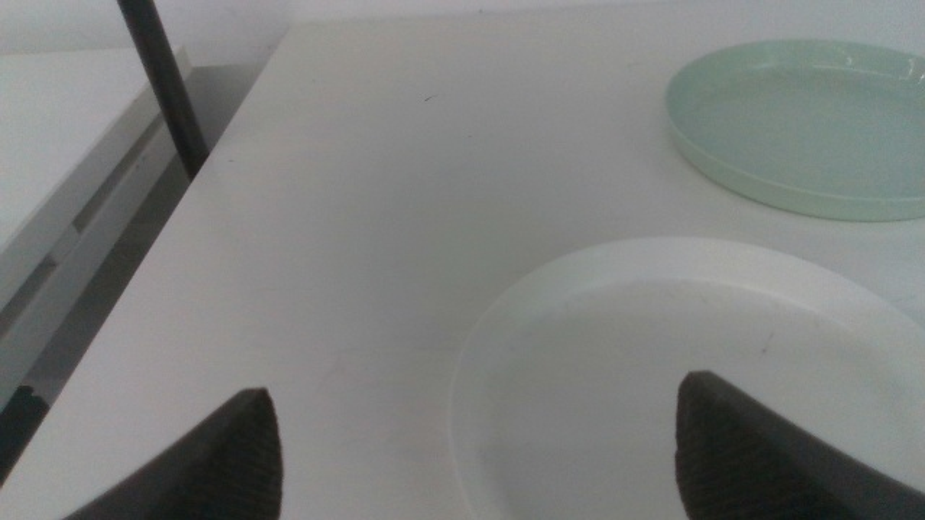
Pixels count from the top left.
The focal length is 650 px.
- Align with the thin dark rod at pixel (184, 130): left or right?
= left
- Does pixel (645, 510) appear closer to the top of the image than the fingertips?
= no
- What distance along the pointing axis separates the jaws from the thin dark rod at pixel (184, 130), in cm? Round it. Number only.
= 32
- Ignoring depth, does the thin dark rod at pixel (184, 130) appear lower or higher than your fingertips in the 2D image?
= higher
